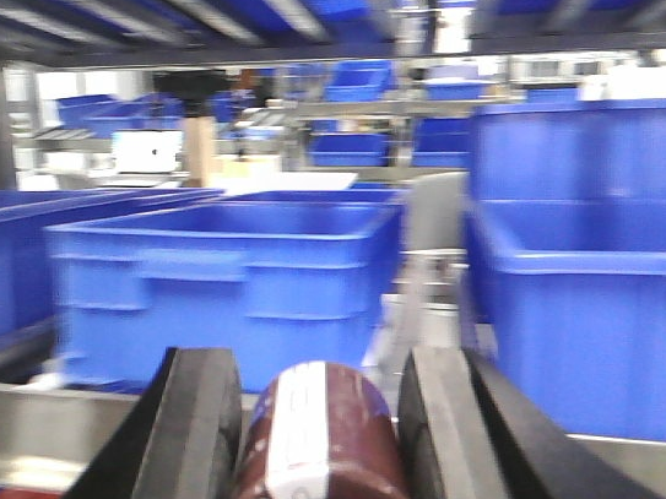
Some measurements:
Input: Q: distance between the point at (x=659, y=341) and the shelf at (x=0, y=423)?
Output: 0.612 m.
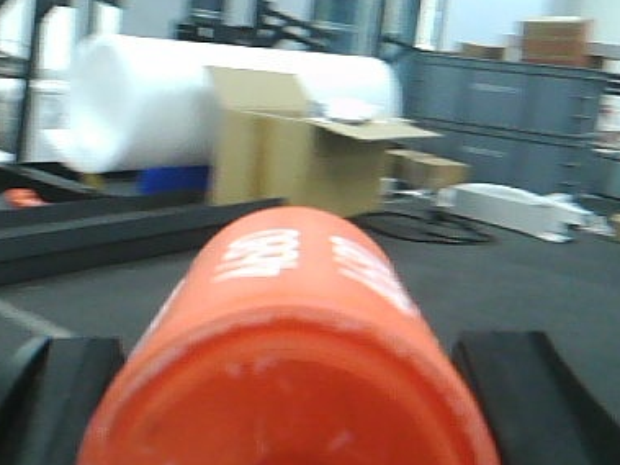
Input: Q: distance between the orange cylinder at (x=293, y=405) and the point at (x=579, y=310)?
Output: 1.309 m.
